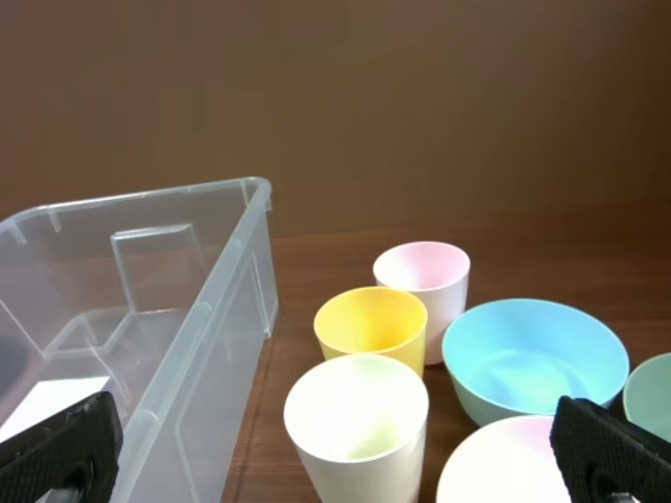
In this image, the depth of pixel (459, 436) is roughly 30.9 cm.
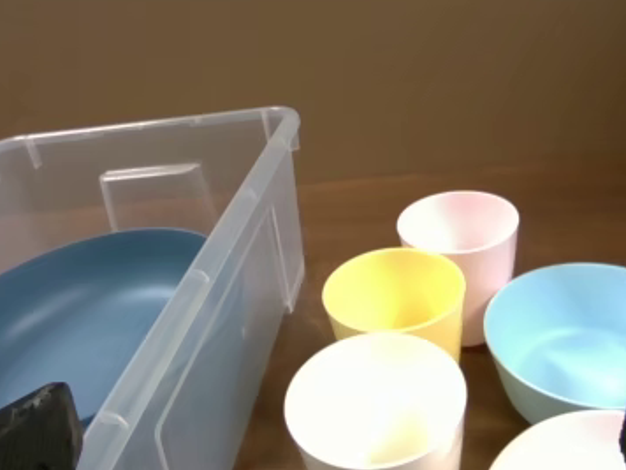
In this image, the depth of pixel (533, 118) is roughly 56.9 cm.
